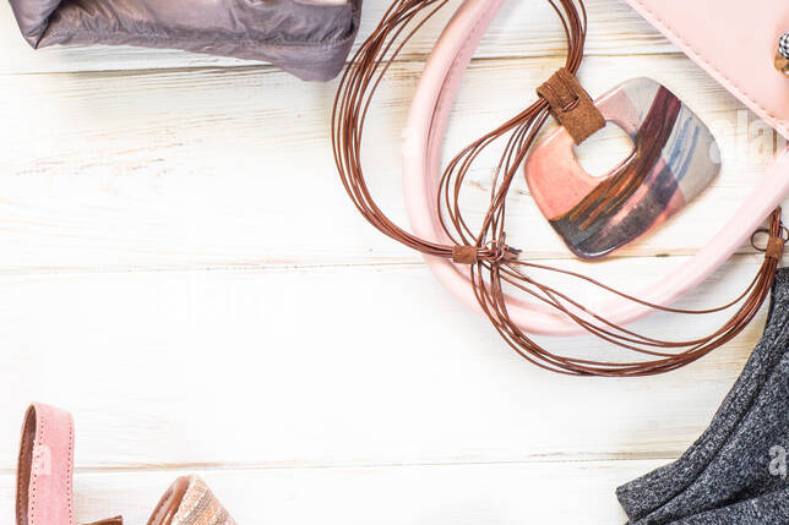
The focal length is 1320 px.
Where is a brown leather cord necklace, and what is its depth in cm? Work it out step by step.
Location: (520, 140)
Opposite edges: (382, 16), (657, 372)
Size in pixels = sqrt((657 - 382)^2 + (372 - 16)^2) = 450 px
Real size ≈ 19.4 cm
Depth = focal length * real size / size in pixels = 1320 * 19.4 / 450 = 56.9 cm
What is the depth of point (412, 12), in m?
0.57
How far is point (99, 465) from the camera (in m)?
0.59
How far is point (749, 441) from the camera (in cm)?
54.3
